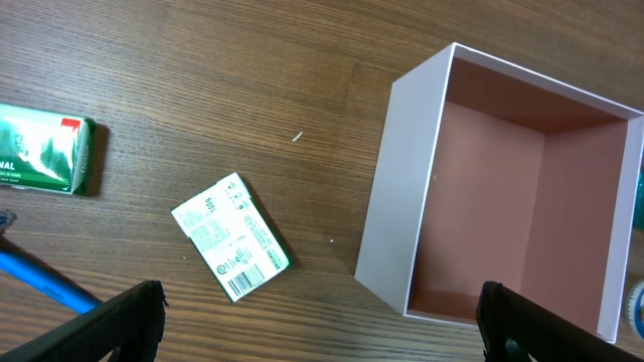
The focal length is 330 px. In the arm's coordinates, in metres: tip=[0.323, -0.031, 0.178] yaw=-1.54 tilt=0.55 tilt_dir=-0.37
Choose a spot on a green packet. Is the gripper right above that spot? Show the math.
Green packet: at (45, 155)
Spot straight below the gripper: (271, 233)
Offset right in the picture ≈ -0.154 m
Offset up in the picture ≈ 0.055 m
Picture right, in the arm's axes = (cos(yaw), sin(yaw)) = (cos(-1.54), sin(-1.54)) = (0.031, -1.000)
Picture up, in the arm's axes = (-sin(yaw), cos(yaw)) = (1.000, 0.031)
Move = offset right * picture right + offset up * picture up = -0.154 * (0.031, -1.000) + 0.055 * (1.000, 0.031) = (0.050, 0.156) m
Goal = tip + move = (0.323, -0.031) + (0.050, 0.156) = (0.373, 0.125) m
Length of the move = sqrt(0.050^2 + 0.156^2) = 0.164 m
Lined up (within 0.02 m)? 0.164 >= 0.02, so no
